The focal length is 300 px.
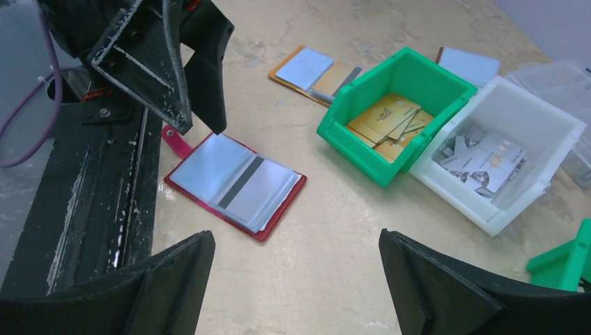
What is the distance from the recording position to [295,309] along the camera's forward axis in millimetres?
317

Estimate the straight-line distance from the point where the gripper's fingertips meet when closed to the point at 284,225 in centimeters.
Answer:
22.4

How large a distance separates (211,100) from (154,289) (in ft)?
0.876

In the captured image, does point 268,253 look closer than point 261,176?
Yes

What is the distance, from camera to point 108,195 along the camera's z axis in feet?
1.247

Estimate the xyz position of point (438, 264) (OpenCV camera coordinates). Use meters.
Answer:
(0.042, 0.028, 0.093)

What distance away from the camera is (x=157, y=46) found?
232mm

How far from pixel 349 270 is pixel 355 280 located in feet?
0.039

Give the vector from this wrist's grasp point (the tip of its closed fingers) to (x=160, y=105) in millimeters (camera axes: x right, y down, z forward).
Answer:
(-110, -79, 93)

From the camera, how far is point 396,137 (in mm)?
426

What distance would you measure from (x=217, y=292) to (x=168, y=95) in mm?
209

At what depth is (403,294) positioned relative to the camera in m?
0.115

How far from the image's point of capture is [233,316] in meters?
0.312

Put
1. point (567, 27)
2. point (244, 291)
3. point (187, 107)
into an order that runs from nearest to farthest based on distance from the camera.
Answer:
1. point (187, 107)
2. point (244, 291)
3. point (567, 27)

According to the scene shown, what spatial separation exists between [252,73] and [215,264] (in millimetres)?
325

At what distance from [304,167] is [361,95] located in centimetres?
12.7

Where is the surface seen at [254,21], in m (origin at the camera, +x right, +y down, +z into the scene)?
(-0.093, -0.302, 0.605)

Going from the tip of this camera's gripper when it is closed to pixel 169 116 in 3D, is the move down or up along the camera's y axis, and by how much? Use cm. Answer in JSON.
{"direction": "up", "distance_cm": 7.0}

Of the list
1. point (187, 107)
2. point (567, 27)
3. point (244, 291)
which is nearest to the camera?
point (187, 107)

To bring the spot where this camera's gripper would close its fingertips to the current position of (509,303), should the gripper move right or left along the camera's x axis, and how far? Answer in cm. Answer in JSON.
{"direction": "right", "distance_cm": 4.3}

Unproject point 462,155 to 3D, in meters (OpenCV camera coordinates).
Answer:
(0.222, -0.023, 0.413)

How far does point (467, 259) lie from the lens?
0.351 meters

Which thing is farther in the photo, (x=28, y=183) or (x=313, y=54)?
(x=313, y=54)

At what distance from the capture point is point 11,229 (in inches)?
13.63

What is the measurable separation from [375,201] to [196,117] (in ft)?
0.952

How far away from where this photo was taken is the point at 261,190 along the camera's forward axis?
37.5 centimetres

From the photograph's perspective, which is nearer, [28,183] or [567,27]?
[28,183]
